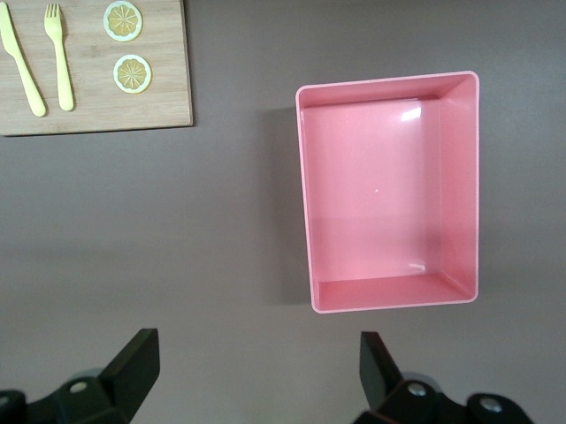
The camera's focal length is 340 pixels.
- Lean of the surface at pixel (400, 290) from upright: 2°
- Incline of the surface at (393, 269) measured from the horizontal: 0°
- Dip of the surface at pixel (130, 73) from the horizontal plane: 1°
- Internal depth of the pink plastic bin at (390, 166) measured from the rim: 98 millimetres
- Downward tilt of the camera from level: 81°
